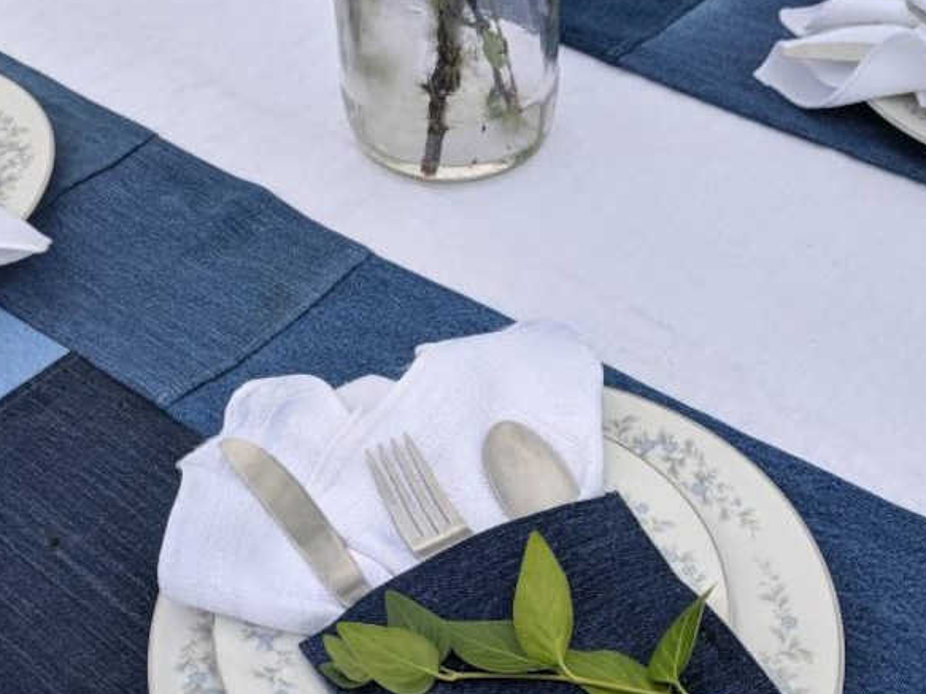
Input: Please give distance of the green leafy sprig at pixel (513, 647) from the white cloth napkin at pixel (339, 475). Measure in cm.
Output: 12.6 cm.
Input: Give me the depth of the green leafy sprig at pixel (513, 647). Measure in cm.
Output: 77.7 cm.
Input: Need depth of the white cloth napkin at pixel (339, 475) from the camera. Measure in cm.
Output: 85.9 cm.
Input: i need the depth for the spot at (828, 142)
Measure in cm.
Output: 110.2 cm.
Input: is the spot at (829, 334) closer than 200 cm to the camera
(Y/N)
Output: Y.
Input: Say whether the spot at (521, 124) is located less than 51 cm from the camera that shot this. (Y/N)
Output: N.
